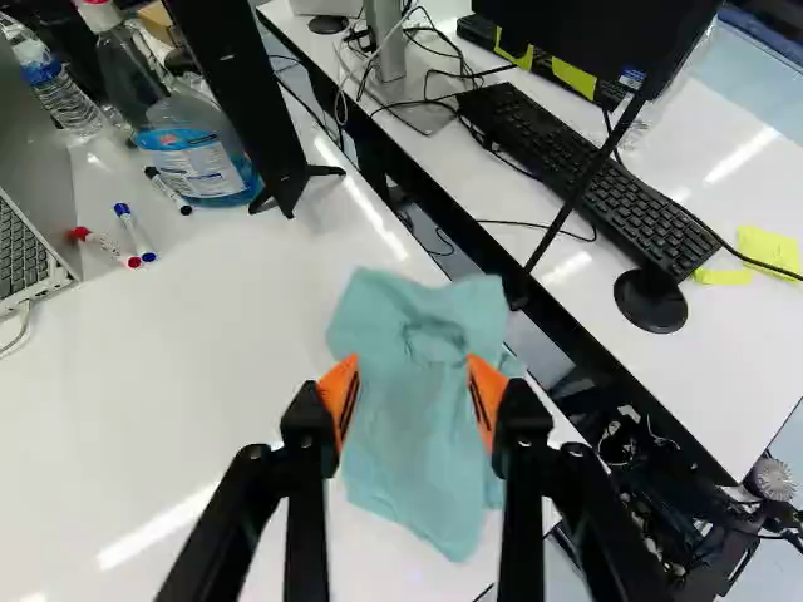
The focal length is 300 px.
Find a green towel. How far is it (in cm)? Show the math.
Position in the image: (414, 463)
Edge pixels: (416, 533), (428, 287)
Size in the image = sqrt((428 - 416)**2 + (533 - 287)**2) = 246 px
Actual size ~ 24.6 cm
Depth = focal length * actual size / size in the image = 300 * 24.6 / 246 = 30.0 cm
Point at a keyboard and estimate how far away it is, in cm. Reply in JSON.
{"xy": [634, 216], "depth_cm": 39.4}
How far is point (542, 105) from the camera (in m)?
0.53
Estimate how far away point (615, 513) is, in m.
0.09
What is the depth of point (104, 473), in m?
0.29
